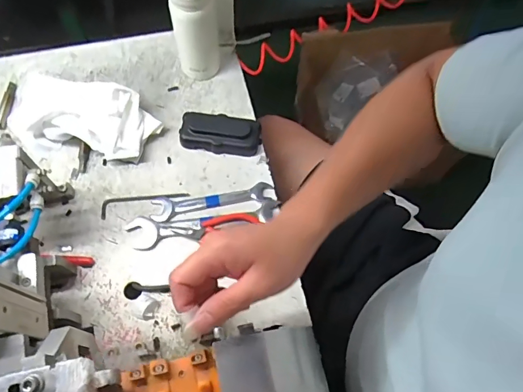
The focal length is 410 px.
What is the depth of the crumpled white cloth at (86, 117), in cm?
53.6
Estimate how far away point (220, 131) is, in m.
0.541
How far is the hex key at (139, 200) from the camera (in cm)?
52.6
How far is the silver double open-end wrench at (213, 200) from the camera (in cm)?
52.7
